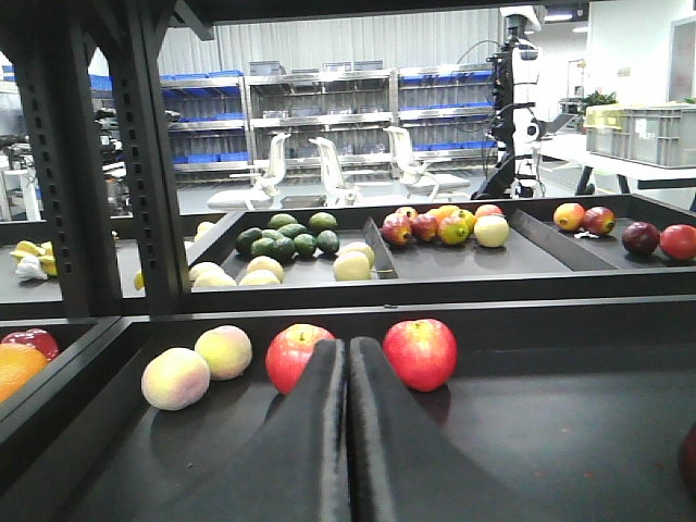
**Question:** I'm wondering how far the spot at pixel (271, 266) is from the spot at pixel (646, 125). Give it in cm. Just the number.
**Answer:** 175.4

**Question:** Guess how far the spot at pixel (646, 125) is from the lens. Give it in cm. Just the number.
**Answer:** 210.8

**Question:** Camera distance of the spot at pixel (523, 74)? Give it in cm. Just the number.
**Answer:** 217.6

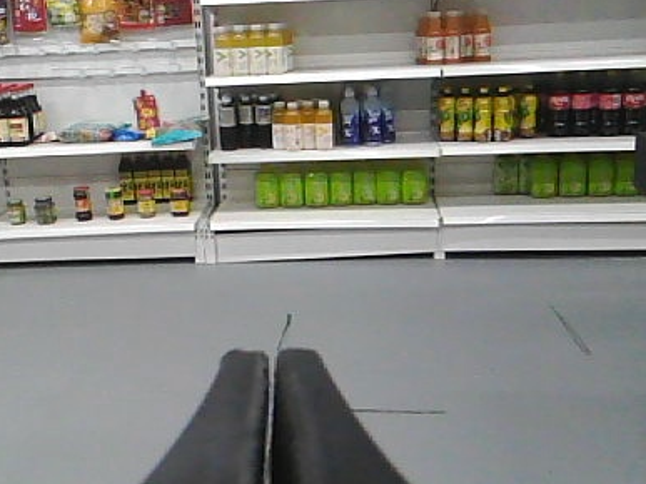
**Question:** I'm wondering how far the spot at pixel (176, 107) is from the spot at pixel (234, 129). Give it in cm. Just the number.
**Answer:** 35.4

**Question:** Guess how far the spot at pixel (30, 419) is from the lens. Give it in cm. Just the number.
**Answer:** 203.9

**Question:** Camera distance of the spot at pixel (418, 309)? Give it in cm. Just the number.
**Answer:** 266.4

